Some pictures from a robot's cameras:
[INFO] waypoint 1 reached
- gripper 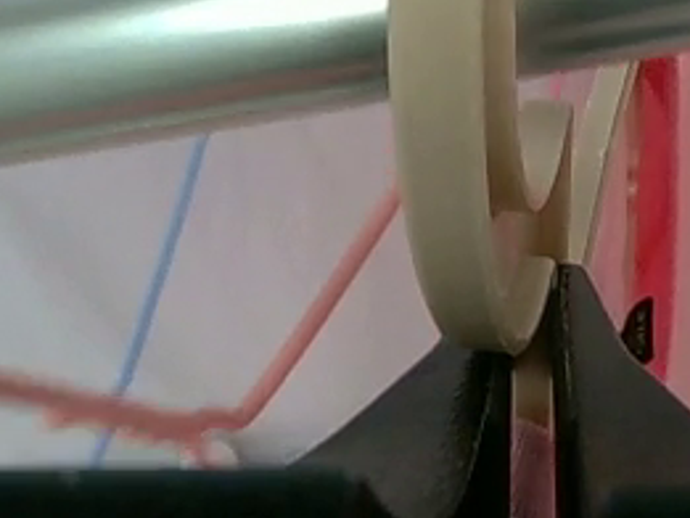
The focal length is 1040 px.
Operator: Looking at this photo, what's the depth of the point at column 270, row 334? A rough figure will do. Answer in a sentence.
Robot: It's 0.55 metres away.
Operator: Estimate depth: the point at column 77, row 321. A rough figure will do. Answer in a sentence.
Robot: I'd say 0.55 metres.
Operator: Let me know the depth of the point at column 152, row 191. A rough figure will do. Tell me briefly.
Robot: Somewhere near 0.46 metres.
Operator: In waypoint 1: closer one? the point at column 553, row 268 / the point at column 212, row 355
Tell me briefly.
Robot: The point at column 553, row 268, it seems.
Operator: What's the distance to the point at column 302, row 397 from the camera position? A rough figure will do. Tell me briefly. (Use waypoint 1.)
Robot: Maybe 0.61 metres.
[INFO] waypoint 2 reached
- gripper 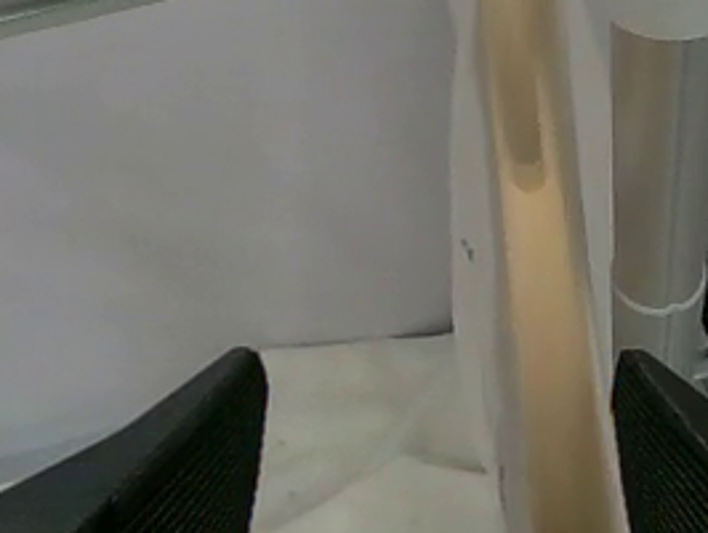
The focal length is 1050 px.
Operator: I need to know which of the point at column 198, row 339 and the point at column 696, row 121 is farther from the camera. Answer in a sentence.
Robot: The point at column 198, row 339 is the farther one.
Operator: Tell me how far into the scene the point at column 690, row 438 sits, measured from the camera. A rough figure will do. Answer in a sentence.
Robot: It's roughly 0.10 metres from the lens.
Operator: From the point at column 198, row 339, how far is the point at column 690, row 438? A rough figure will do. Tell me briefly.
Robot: 0.52 metres or so.
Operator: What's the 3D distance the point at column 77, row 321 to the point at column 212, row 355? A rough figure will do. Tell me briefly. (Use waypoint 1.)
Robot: Just about 0.07 metres.
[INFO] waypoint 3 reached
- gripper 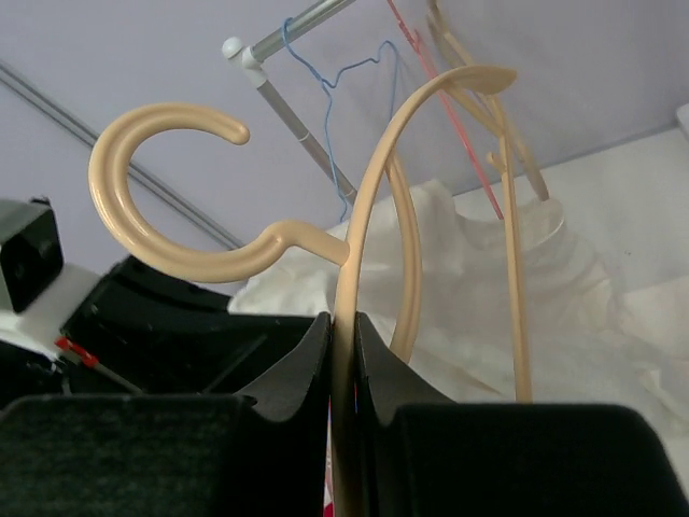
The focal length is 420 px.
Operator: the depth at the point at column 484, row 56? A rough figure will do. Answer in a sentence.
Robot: It's 0.68 metres away.
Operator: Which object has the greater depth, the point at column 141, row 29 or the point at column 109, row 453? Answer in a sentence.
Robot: The point at column 141, row 29 is the farther one.
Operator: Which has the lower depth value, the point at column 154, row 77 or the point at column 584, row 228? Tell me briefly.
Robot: Looks like the point at column 584, row 228.
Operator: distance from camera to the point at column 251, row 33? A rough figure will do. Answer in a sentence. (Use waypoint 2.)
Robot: The camera is 0.42 metres from the point at column 251, row 33.
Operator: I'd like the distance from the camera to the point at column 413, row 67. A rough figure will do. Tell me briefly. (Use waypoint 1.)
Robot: 0.08 metres from the camera.
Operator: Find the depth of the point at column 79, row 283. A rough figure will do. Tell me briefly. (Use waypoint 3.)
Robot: Depth: 0.23 metres.
